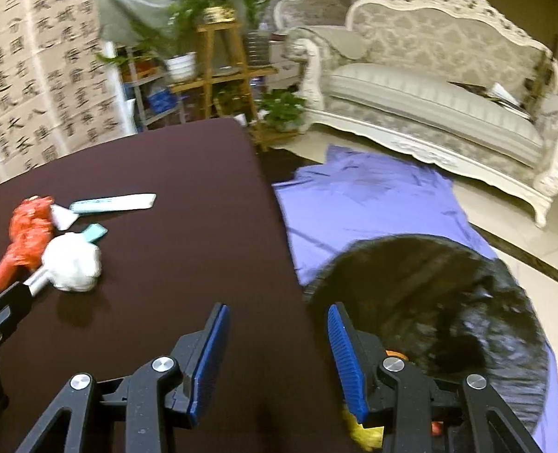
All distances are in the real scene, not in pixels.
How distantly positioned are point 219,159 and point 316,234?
82.2 centimetres

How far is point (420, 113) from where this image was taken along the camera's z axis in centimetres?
123.8

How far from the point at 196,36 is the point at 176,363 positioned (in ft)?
4.998

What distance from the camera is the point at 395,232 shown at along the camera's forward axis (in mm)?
1083

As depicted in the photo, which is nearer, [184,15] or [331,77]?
[184,15]

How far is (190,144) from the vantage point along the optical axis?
13.22 inches

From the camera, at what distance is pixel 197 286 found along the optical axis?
0.175 m

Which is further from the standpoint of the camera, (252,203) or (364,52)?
(364,52)

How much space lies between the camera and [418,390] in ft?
0.201

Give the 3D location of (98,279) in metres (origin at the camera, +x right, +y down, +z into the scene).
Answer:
(-0.133, 0.038, 0.179)

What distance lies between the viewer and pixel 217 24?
108.0cm

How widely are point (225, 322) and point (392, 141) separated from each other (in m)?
1.580

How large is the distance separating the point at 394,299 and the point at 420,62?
1.902m

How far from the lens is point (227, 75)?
124.8 centimetres

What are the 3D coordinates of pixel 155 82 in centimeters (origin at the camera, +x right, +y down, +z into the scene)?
(-69.3, -82.3, 135.8)

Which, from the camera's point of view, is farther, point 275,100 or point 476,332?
point 275,100

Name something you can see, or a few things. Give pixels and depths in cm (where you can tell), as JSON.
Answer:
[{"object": "black trash bag", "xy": [440, 302], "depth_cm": 31.1}, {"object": "dark brown table", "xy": [185, 228], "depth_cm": 21.7}, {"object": "white tissue wad", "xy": [73, 265], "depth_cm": 16.3}, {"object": "long teal-and-white strip", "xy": [114, 202], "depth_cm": 24.0}, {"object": "sofa", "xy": [431, 94], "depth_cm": 117.8}, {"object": "crumpled red wrapper", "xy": [29, 232]}]

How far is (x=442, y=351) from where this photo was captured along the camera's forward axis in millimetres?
296
